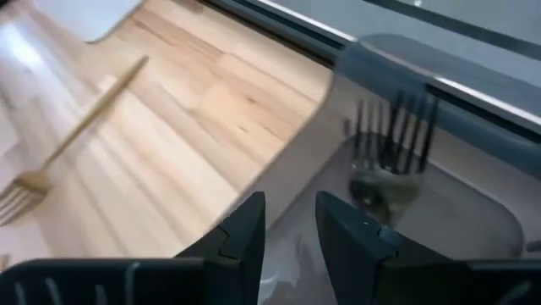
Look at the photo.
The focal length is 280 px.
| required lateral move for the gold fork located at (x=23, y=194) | left |
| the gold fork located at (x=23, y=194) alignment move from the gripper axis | left by 24.4 cm, down by 7.1 cm |
